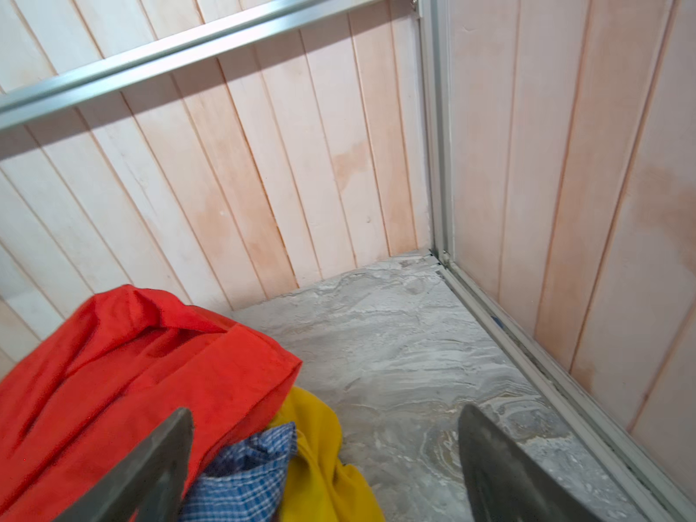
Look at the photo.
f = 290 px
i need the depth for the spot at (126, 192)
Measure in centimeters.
Depth: 42.9cm.
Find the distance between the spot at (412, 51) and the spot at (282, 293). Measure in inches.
~16.4in
